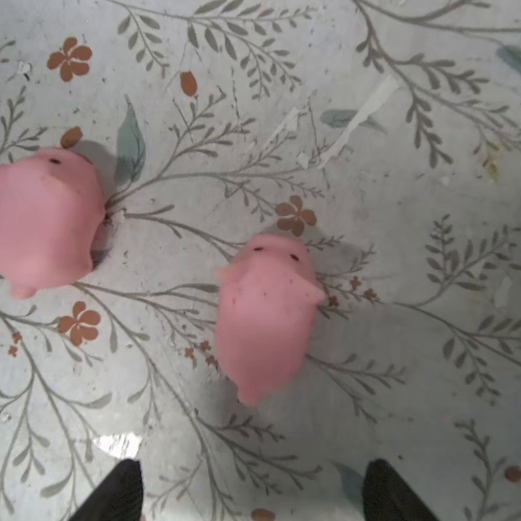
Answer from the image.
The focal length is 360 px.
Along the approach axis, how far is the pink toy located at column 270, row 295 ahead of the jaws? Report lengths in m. Looks like 0.028 m.
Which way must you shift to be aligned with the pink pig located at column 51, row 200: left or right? Left!
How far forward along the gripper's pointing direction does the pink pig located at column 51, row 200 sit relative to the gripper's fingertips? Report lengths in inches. That'd be 1.9 in.
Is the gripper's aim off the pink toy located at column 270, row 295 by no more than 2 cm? No
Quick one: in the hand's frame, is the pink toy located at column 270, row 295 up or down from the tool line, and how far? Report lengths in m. Go 0.036 m up.
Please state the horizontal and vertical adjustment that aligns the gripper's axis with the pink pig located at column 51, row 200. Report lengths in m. Go 0.061 m left and 0.057 m up.
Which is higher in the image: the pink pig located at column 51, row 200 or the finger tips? In the image, the pink pig located at column 51, row 200 appears higher than the finger tips.
